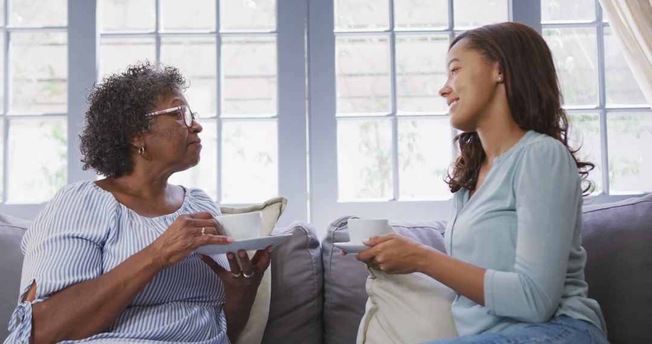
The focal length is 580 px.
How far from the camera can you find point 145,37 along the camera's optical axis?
2633 mm

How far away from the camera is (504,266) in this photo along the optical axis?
1354 mm

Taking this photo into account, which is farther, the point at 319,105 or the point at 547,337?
the point at 319,105

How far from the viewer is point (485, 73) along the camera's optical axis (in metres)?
1.48

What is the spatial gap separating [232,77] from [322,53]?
423mm

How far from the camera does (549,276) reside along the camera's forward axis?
4.03 feet

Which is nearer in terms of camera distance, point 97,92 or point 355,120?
point 97,92

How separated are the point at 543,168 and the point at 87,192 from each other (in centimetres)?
118

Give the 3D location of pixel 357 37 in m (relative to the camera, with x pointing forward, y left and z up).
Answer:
(2.63, -0.14, 0.61)

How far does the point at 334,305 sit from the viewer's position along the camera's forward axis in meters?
1.97

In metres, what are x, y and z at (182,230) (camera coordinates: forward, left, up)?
(1.41, 0.35, -0.14)

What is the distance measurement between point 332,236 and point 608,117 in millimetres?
1478

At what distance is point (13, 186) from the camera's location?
102 inches

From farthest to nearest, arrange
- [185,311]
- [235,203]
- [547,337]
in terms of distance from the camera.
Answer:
[235,203]
[185,311]
[547,337]

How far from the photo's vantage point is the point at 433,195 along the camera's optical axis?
263 centimetres

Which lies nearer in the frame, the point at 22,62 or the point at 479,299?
the point at 479,299

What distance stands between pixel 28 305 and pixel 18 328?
2.4 inches

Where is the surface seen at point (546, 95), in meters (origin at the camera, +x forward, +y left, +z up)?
(1.43, -0.54, 0.19)

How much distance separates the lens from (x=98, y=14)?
2.60 m

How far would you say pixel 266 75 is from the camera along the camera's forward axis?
2.62m

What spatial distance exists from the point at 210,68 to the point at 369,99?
738mm

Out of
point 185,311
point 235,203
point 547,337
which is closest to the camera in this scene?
point 547,337

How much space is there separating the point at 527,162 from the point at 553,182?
0.08m
